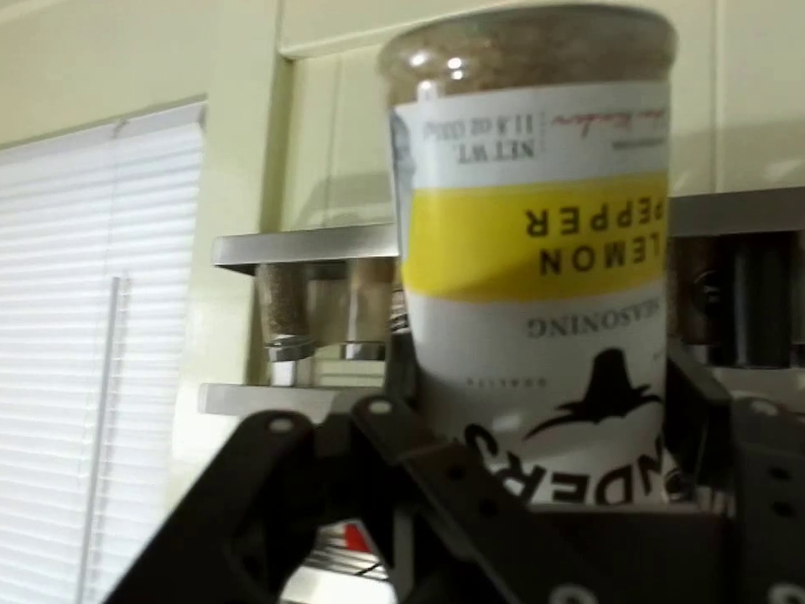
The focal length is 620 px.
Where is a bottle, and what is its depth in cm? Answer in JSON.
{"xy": [537, 252], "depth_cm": 12.4}
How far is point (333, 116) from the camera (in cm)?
59.2
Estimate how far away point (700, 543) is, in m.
0.089
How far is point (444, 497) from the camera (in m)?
0.089
